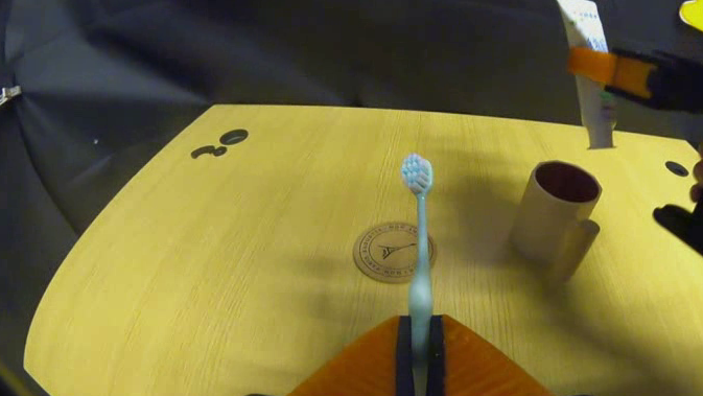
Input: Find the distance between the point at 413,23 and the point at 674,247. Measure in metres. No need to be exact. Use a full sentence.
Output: The estimated distance from the point at 674,247 to the point at 413,23 is 0.53 m.
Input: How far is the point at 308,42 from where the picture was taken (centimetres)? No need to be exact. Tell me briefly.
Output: The depth of the point at 308,42 is 50 cm.
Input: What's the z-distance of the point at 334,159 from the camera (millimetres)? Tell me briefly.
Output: The point at 334,159 sits 491 mm from the camera.
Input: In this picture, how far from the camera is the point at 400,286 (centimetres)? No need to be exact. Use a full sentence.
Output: From where the picture was taken, the point at 400,286 is about 32 cm away.
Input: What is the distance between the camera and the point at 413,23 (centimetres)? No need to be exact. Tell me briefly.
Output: The depth of the point at 413,23 is 44 cm.
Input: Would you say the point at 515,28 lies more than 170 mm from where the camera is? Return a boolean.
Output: True
